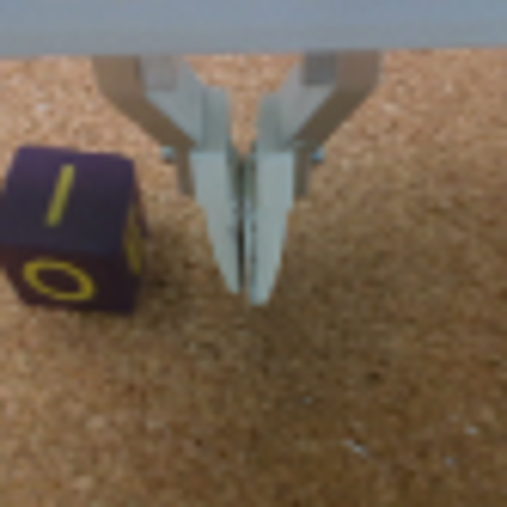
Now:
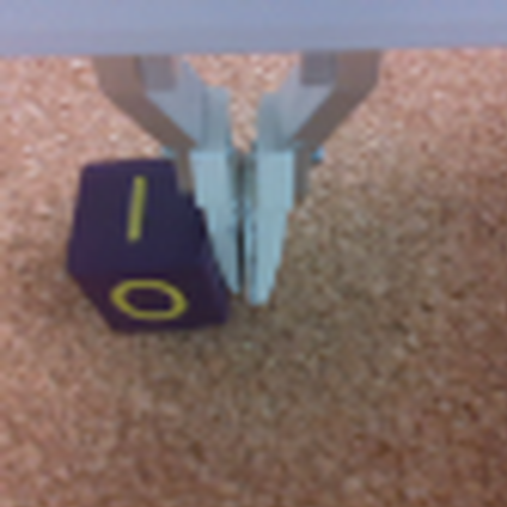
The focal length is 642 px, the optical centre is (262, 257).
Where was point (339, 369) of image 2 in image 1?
[98, 322]
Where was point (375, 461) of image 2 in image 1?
[122, 400]
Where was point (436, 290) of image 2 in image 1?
[199, 246]
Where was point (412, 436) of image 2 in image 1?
[159, 376]
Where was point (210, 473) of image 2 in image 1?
out of view
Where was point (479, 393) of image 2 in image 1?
[226, 335]
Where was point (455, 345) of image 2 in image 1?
[209, 294]
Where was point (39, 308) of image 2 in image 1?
out of view
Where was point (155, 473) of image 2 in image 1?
out of view
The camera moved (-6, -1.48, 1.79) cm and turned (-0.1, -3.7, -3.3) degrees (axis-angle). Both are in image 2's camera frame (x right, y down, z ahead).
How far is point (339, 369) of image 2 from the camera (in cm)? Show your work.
In image 1: (98, 322)
Lens distortion: small
With the camera's turn undone = (98, 322) rotated by (0.1, 3.7, 3.3) degrees = (138, 312)
Parallax in x = 138 − 339 = -201 px
Pixels from centre = 138 − 262 = -124 px
Depth = (focal length × move right − pixels from centre × move ahead) / parallax = (642 × (-6) − (-124) × 1.79) / (-201) = (-3852 − (-221.96)) / (-201) = -3630.04 / (-201) = 18.1 cm
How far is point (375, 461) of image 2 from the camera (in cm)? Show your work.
In image 1: (122, 400)
Lens distortion: small
With the camera's turn undone = (122, 400) rotated by (0.1, 3.7, 3.3) degrees = (157, 390)
Parallax in x = 157 − 375 = -218 px
Pixels from centre = 157 − 262 = -105 px
Depth = (focal length × move right − pixels from centre × move ahead) / parallax = (642 × (-6) − (-105) × 1.79) / (-218) = (-3852 − (-187.95)) / (-218) = -3664.05 / (-218) = 16.8 cm
